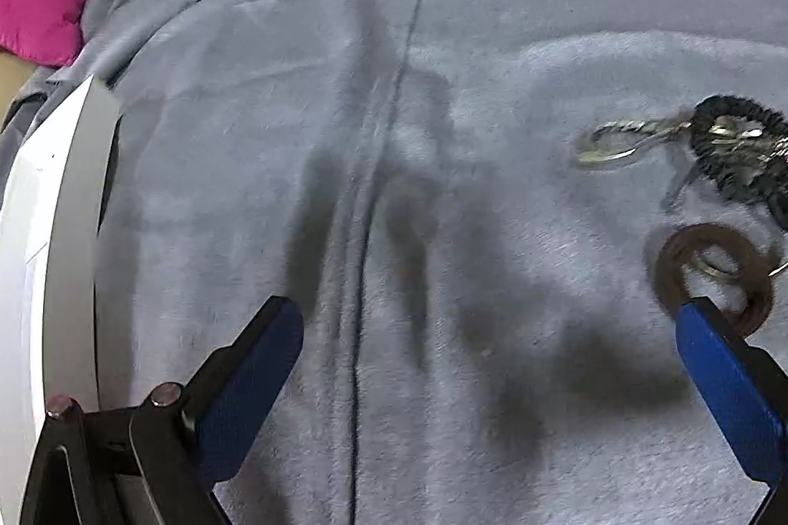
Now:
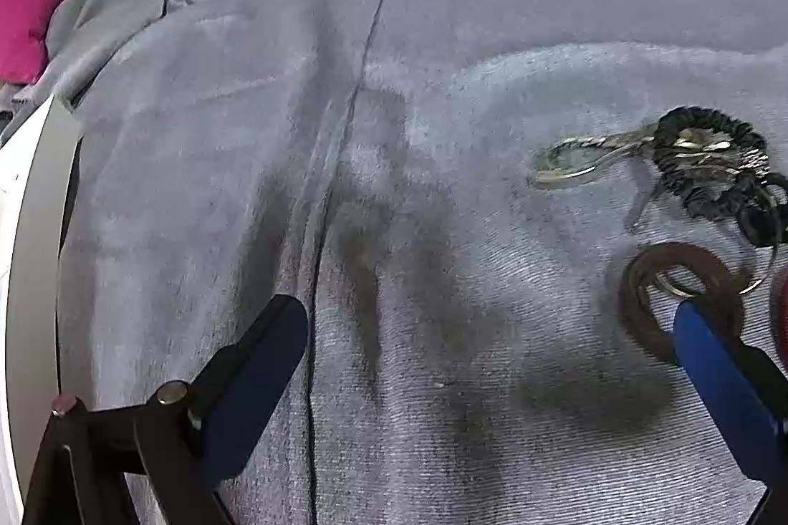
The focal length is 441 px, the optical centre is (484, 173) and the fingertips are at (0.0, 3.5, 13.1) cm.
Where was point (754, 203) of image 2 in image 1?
[784, 189]
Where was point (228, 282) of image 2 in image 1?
[278, 253]
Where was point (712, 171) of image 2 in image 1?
[745, 157]
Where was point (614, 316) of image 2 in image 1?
[651, 291]
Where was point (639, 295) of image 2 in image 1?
[675, 273]
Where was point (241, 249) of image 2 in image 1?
[291, 222]
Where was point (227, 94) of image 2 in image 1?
[272, 75]
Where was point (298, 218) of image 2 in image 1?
[347, 192]
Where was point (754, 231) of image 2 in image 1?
[784, 216]
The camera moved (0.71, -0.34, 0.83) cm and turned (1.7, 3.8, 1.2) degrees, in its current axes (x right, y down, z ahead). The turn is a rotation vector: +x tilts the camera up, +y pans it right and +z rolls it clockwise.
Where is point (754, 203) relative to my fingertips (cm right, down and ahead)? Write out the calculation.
Match in image 1: (784, 189)
Lens distortion: too large to triangulate
Depth ≈ 15.6 cm
Right of the camera ≈ 11.1 cm
Down from the camera ≈ 1.2 cm
From the fingertips = (right, down, depth) - fingertips = (11.1, 1.2, 15.6) - (0.0, 3.5, 13.1) = (11.1, -2.3, 2.5) cm
Would the fingertips close on that exact spot? no
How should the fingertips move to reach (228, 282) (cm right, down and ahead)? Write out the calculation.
Match in image 1: (278, 253)
Lens distortion: too large to triangulate
Depth ≈ 15.6 cm
Right of the camera ≈ -10.6 cm
Down from the camera ≈ 4.5 cm
From the fingertips = (right, down, depth) - fingertips = (-10.6, 4.5, 15.6) - (0.0, 3.5, 13.1) = (-10.6, 1.0, 2.5) cm
Would the fingertips close on that exact spot? no
